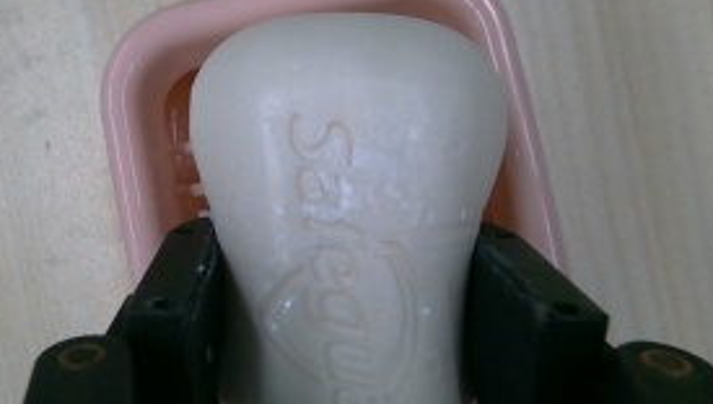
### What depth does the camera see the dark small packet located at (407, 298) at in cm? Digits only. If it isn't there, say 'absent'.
absent

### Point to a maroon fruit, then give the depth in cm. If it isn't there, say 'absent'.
absent

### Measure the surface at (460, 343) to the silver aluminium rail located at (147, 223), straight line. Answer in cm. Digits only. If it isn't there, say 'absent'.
absent

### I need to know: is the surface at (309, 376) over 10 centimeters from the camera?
no

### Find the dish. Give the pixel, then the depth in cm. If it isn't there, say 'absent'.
(133, 112), 10.6 centimeters

